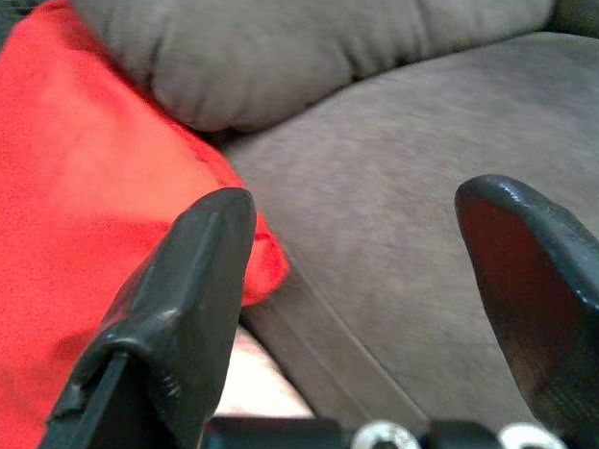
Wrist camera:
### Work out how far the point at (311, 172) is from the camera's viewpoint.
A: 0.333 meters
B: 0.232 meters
B

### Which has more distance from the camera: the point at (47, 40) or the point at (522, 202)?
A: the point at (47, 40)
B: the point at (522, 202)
A

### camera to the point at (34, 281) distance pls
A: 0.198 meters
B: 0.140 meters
A

